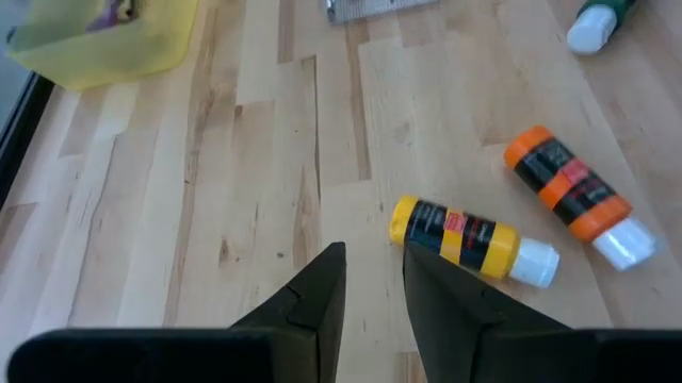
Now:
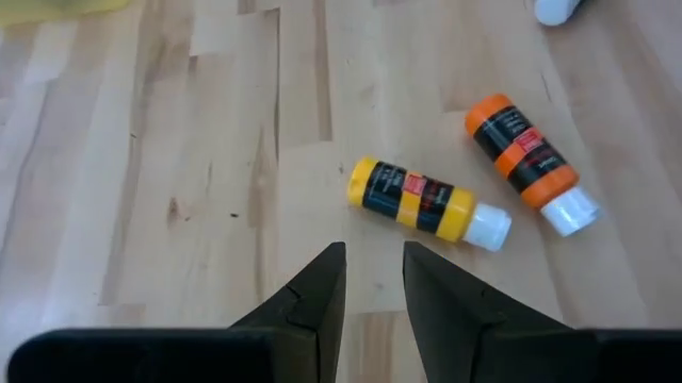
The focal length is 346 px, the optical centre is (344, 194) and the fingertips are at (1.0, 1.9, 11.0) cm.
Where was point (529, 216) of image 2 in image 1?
[579, 250]
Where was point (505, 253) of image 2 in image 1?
[556, 289]
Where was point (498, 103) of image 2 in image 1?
[538, 135]
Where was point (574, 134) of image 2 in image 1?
[623, 163]
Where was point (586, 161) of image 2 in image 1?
[638, 191]
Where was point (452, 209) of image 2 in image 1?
[495, 245]
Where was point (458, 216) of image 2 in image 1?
[502, 253]
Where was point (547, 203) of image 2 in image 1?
[598, 236]
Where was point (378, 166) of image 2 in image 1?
[419, 204]
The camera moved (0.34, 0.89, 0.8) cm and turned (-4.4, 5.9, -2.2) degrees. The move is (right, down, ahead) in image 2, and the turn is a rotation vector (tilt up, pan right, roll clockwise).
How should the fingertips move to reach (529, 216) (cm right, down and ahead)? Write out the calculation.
In image 1: (579, 250)
Lens distortion: small
With the camera's turn undone = (579, 250) rotated by (4.4, -5.9, 2.2) degrees = (527, 228)
Disparity in y = 228 - 216 = 12 px
Pixels from centre = 228 - 194 = 34 px
Depth = (focal length * move down - pixels from centre * move ahead) / disparity = (346 * 0.89 - 34 * 0.8) / 12 = (307.94 - 27.2) / 12 = 280.74 / 12 = 23.4 cm
Right of the camera = (x - centre x) * depth / focal length = (529 - 344) * 23.4 / 346 = 12.5 cm
Down from the camera = (y - centre y) * depth / focal length = (216 - 194) * 23.4 / 346 = 1.5 cm
Offset = (right, down, depth) - fingertips = (12.5, 1.5, 23.4) - (1.0, 1.9, 11.0) = (11.5, -0.4, 12.4) cm
Would the fingertips close on that exact spot? no
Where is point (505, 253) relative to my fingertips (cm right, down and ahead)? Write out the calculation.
In image 1: (556, 289)
Lens distortion: small, but the point shifts too little to triangulate reliably
Depth by eye: about 22.1 cm
Right of the camera = (x - centre x) * depth / focal length = (505 - 344) * 22.1 / 346 = 10.3 cm
Down from the camera = (y - centre y) * depth / focal length = (253 - 194) * 22.1 / 346 = 3.8 cm
Offset = (right, down, depth) - fingertips = (10.3, 3.8, 22.1) - (1.0, 1.9, 11.0) = (9.3, 1.9, 11.1) cm
Would the fingertips close on that exact spot? no
